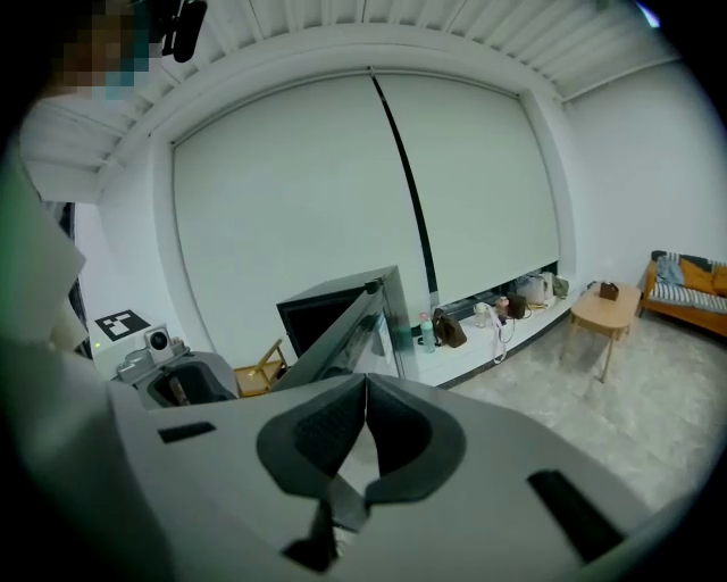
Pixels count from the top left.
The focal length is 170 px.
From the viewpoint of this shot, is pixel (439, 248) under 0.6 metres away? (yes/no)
No
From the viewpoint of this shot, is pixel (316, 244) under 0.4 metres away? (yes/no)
No
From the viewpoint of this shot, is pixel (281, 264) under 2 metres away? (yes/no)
Yes
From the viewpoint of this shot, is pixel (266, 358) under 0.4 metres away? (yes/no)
No
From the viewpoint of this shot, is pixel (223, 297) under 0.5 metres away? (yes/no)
No
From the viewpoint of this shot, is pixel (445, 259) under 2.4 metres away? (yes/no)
Yes
